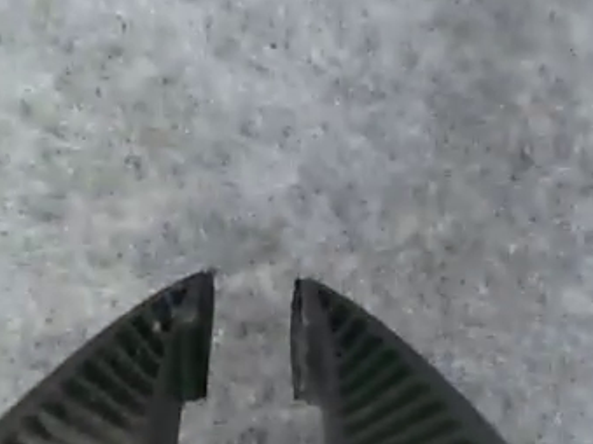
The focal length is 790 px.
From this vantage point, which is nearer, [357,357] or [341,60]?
[357,357]

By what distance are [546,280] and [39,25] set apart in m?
0.11

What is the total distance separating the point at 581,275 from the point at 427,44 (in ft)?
0.18

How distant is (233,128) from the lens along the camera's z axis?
0.14 meters

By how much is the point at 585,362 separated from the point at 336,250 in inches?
2.09

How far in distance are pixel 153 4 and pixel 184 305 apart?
0.194 ft

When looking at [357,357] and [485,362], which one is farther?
[485,362]

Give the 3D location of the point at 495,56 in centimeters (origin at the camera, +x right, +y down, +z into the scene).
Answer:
(3.9, -3.3, 15.4)

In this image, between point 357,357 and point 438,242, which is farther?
point 438,242

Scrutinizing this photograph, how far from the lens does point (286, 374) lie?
0.14 meters

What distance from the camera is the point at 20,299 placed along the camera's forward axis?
13.6cm

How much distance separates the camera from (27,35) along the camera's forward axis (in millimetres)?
139

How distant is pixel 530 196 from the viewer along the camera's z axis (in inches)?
6.03

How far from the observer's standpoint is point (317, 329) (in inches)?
4.69

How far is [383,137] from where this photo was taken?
149mm

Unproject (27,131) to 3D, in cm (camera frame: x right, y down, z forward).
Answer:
(-4.7, -1.6, 13.8)

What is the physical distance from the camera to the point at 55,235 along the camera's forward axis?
0.14 metres

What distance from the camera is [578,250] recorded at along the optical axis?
154 mm

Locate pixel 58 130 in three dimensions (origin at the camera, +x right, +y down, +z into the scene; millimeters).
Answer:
(-42, -16, 139)

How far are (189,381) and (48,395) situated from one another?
0.89 inches

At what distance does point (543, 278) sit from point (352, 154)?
44 millimetres
